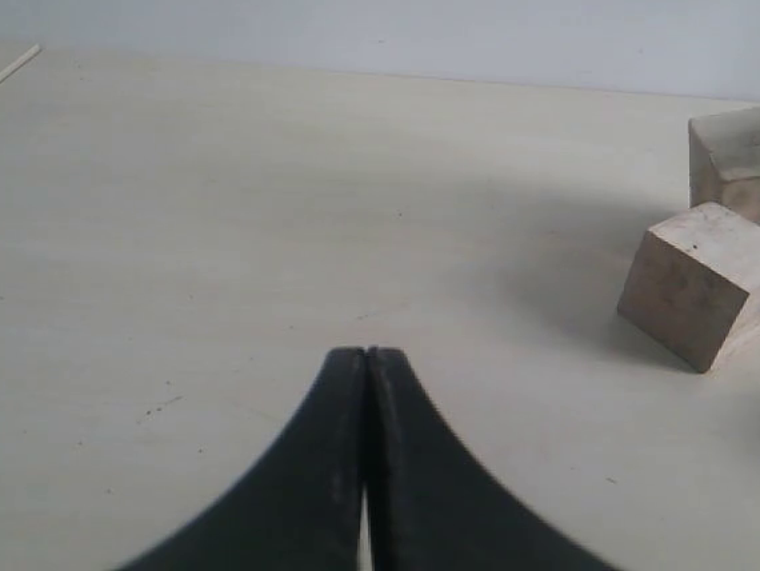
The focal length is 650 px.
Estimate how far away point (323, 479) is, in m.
0.075
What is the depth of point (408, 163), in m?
0.524
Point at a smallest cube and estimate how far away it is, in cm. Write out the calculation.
Position in the image: (710, 284)
Edge pixels: (671, 350), (743, 218)
Size in pixels = sqrt((743 - 671)^2 + (350 - 218)^2) = 150 px
Physical size ≈ 7.9 cm
Depth = focal length * physical size / size in pixels = 650 * 7.9 / 150 = 34.2 cm
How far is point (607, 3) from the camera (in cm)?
60.7
